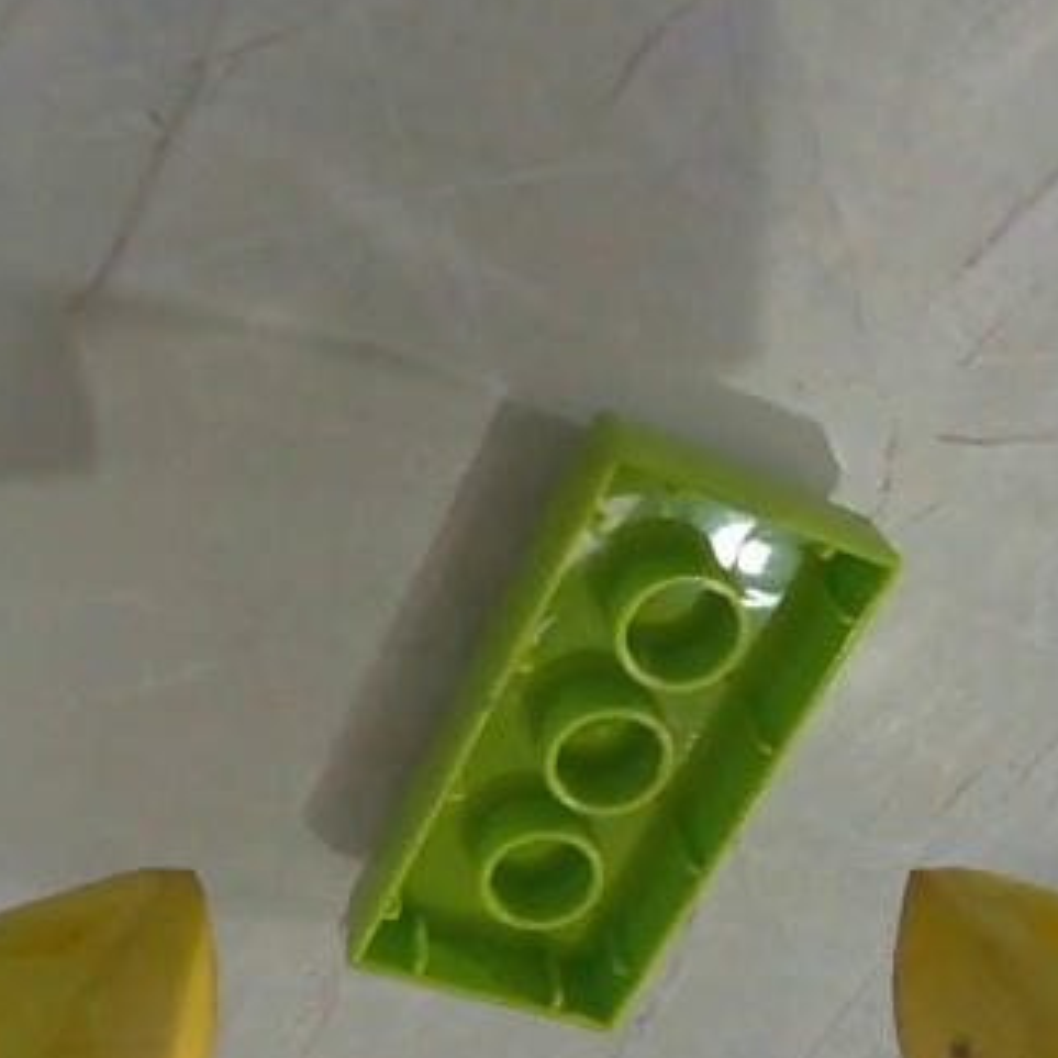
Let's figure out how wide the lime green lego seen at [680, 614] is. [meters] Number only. 0.03
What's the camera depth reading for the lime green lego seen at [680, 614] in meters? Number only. 0.13
